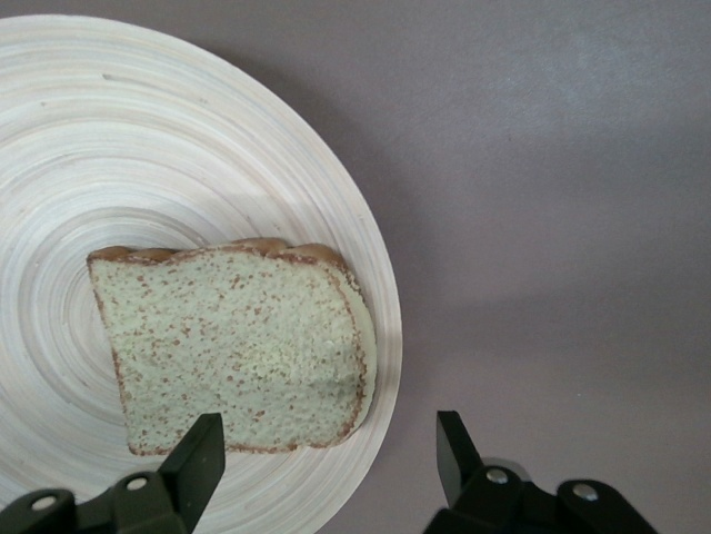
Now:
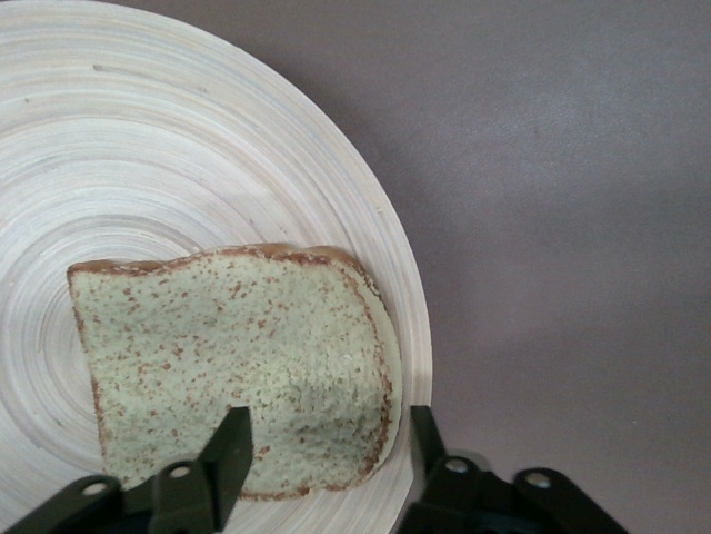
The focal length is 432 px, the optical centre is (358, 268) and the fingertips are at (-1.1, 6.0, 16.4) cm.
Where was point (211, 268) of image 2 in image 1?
[213, 262]
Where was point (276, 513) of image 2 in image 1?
[269, 462]
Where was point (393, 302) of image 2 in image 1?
[371, 294]
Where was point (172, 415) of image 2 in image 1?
[182, 382]
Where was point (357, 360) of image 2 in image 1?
[338, 345]
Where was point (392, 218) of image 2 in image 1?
[371, 225]
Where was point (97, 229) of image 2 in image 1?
[110, 219]
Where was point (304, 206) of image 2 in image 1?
[295, 208]
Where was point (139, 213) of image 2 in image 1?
[148, 206]
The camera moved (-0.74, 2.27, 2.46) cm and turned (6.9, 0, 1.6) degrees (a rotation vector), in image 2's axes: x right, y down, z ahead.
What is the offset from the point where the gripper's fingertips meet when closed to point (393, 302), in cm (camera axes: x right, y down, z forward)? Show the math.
Match in image 1: (371, 294)
Lens distortion: small
Corrected for the turn = (371, 294) rotated by (-6.9, 0, -1.6) degrees = (373, 346)
Shift in y = 346 - 302 = 44 px
Pixels from centre = 346 - 268 = 78 px
Depth = (focal length * move down - pixels from centre * move ahead) / shift = (432 * 2.27 - 78 * 2.46) / 44 = (980.64 - 191.88) / 44 = 788.76 / 44 = 17.9 cm
Right of the camera = (x - centre x) * depth / focal length = (393 - 358) * 17.9 / 432 = 1.5 cm
Down from the camera = (y - centre y) * depth / focal length = (302 - 268) * 17.9 / 432 = 1.4 cm
Offset = (right, down, depth) - fingertips = (1.5, 1.4, 17.9) - (-1.1, 6.0, 16.4) = (2.6, -4.6, 1.5) cm
Would the fingertips close on that exact spot? no
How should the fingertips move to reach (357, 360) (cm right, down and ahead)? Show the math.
Match in image 1: (338, 345)
Lens distortion: small
Corrected for the turn = (338, 345) rotated by (-6.9, 0, -1.6) degrees = (340, 401)
Shift in y = 401 - 360 = 41 px
Pixels from centre = 401 - 268 = 133 px
Depth = (focal length * move down - pixels from centre * move ahead) / shift = (432 * 2.27 - 133 * 2.46) / 41 = (980.64 - 327.18) / 41 = 653.46 / 41 = 15.9 cm
Right of the camera = (x - centre x) * depth / focal length = (357 - 358) * 15.9 / 432 = 0.0 cm
Down from the camera = (y - centre y) * depth / focal length = (360 - 268) * 15.9 / 432 = 3.4 cm
Offset = (right, down, depth) - fingertips = (0.0, 3.4, 15.9) - (-1.1, 6.0, 16.4) = (1.1, -2.6, -0.5) cm
Would the fingertips close on that exact spot? no
